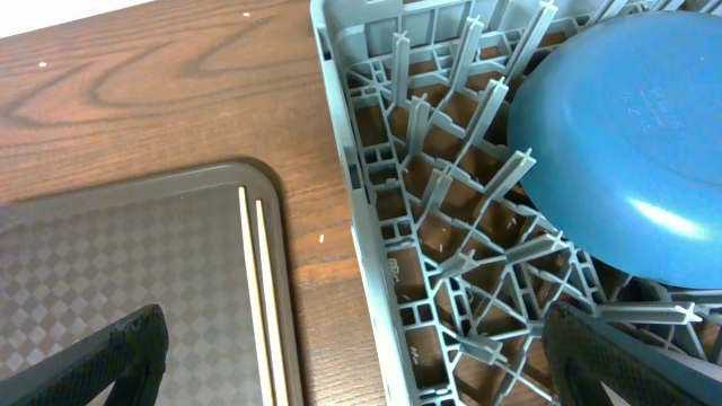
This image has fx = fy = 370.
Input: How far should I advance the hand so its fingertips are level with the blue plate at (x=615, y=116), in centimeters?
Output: 15.0
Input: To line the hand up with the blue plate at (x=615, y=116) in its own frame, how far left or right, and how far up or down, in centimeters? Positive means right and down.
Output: +15.5, -2.7
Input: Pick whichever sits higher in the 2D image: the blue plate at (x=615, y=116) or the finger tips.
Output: the blue plate at (x=615, y=116)
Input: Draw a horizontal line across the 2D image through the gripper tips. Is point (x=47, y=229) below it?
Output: no
